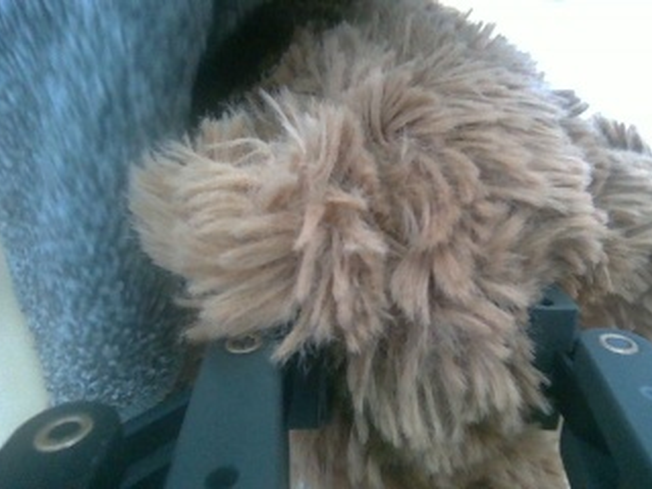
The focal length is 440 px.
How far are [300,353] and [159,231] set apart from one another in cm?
3.2

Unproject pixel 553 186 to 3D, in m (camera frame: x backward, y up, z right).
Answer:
(-0.071, 0.010, 0.038)

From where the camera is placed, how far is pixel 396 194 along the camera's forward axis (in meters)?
0.071

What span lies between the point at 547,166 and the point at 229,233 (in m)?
0.054

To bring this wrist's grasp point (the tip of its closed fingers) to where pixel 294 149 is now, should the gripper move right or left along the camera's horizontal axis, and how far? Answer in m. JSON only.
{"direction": "left", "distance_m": 0.024}

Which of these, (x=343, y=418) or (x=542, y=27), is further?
(x=542, y=27)

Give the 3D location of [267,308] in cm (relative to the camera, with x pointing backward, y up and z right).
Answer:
(-7.2, -1.0, -0.9)

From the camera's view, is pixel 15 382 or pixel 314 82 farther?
pixel 15 382

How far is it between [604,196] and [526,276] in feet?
0.081

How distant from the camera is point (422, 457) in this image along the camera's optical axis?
7.4cm

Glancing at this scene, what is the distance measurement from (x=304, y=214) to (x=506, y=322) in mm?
36

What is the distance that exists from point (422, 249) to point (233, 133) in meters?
0.039

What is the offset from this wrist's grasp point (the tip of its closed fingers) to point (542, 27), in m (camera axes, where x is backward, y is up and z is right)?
(-0.290, 0.213, 0.187)

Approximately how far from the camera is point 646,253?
79 millimetres

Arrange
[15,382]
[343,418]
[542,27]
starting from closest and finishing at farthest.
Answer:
[343,418] → [15,382] → [542,27]

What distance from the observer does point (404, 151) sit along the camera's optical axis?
0.236ft

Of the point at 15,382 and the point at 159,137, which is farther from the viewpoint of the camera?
the point at 15,382

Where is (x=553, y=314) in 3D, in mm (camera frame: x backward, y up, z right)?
(-69, -11, 37)

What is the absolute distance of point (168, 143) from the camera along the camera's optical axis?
82 millimetres

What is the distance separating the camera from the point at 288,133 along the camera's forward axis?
7.5 centimetres

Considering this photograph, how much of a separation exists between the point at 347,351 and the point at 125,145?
52mm

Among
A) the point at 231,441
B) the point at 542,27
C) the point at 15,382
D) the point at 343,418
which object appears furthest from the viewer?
the point at 542,27

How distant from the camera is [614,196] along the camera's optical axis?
0.258 ft

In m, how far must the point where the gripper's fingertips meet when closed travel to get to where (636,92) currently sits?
0.308

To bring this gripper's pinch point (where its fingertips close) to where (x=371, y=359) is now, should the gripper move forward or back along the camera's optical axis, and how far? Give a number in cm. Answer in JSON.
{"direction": "back", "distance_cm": 4.1}

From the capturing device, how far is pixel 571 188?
0.072 m

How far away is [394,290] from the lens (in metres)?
0.069
